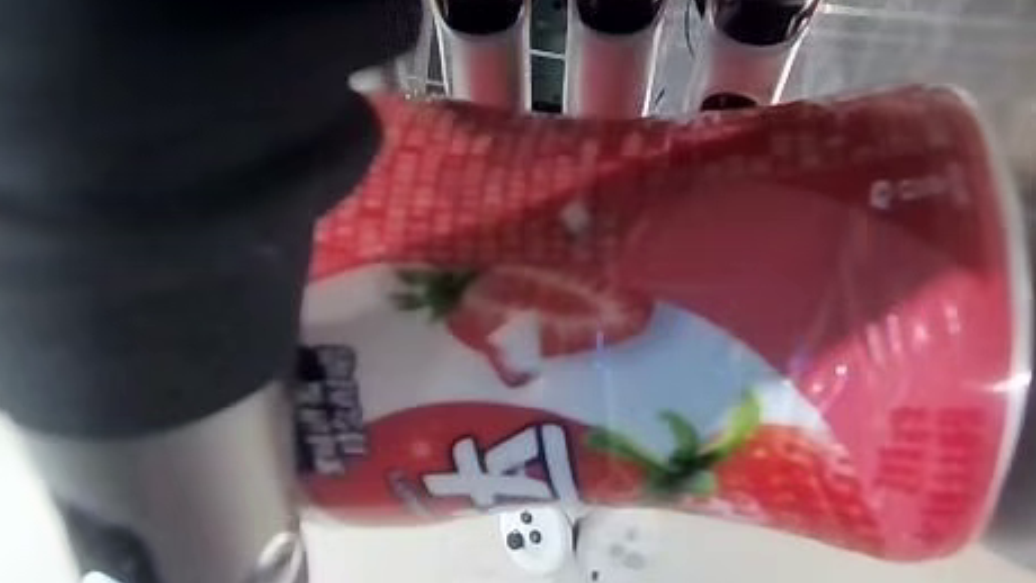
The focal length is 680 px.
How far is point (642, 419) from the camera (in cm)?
8.7
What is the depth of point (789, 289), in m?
0.084
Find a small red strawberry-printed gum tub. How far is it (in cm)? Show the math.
Pixel: (746, 318)
Opposite edges: (661, 122), (661, 505)
Apparent size = 505 - 122 = 383 px
Actual size ~ 5.2 cm
Depth = focal length * actual size / apparent size = 680 * 5.2 / 383 = 9.2 cm
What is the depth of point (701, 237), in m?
0.087
